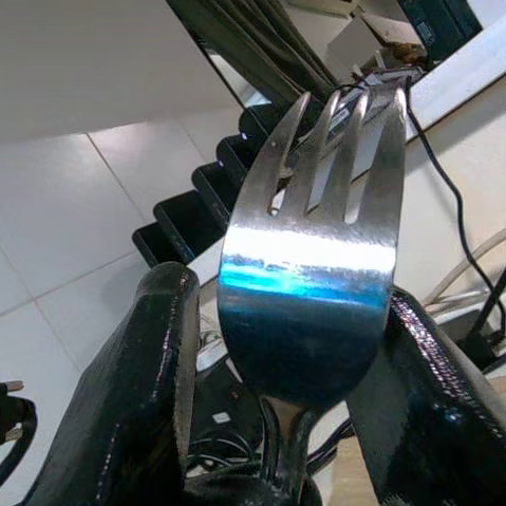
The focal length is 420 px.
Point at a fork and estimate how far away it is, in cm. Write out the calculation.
Position in the image: (306, 274)
Edge pixels: (220, 273), (389, 299)
Size in the image = √((389 − 220)² + (299 − 273)²) = 171 px
Real size ≈ 2.9 cm
Distance = focal length × real size ÷ size in the image = 420 × 2.9 ÷ 171 = 7.1 cm
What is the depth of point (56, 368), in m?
0.677
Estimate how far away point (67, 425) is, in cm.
6.1
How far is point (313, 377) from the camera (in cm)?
7.1
